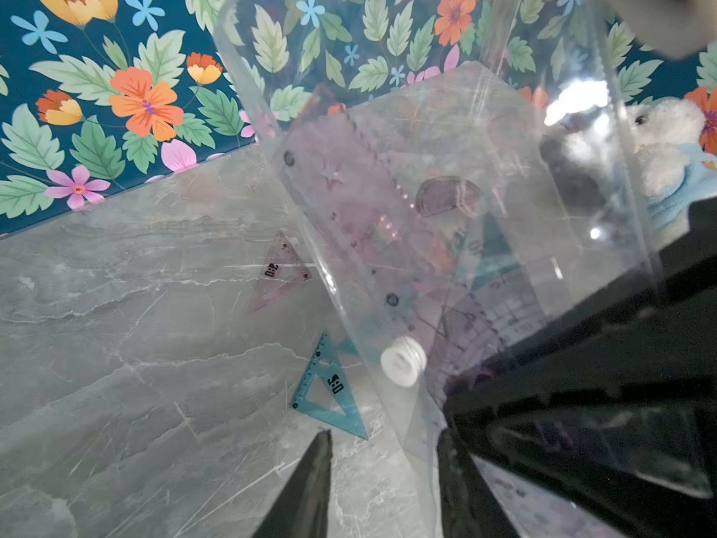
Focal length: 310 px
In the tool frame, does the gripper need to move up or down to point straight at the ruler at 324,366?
Down
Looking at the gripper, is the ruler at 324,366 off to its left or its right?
Left
